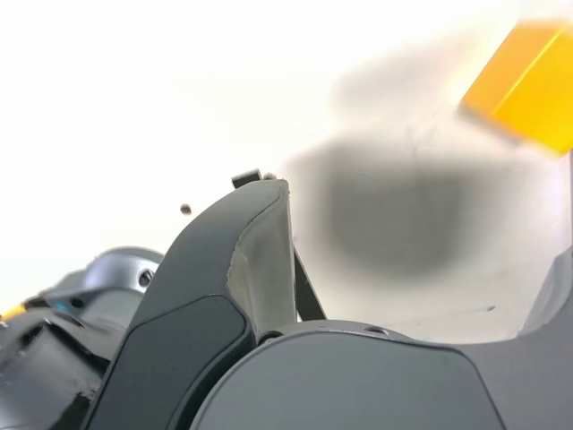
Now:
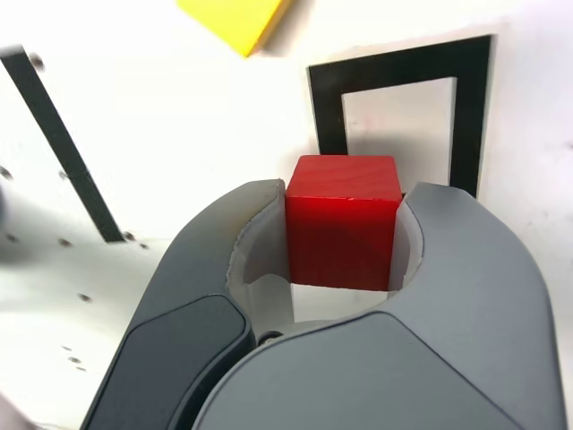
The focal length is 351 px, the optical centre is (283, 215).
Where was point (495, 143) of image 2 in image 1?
out of view
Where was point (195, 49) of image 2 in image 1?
[446, 145]
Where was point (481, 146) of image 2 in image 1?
out of view
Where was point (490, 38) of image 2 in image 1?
out of view
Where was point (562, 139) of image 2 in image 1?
out of view
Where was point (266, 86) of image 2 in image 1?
[522, 168]
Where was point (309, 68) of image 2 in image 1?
out of view
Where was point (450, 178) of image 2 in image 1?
out of view
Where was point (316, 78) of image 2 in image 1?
out of view
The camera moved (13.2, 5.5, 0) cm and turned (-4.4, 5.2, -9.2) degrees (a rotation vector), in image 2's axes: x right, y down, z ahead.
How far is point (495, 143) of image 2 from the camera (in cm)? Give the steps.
Same point in image 1: out of view, so can't triangulate
Depth by eye: about 20.7 cm
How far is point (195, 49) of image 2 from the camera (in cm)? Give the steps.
Same point in image 1: (446, 145)
Lens distortion: small
Corrected for the turn = (446, 145) rotated by (4.4, -5.2, 9.2) degrees = (422, 144)
Shift in x = 422 - 195 = 227 px
Pixels from centre = 422 - 283 = 139 px
Depth = (focal length * move right - pixels from centre * move ahead) / shift = (351 * 13.2 - 139 * 0) / 227 = (4633.2 - 0) / 227 = 4633.2 / 227 = 20.4 cm
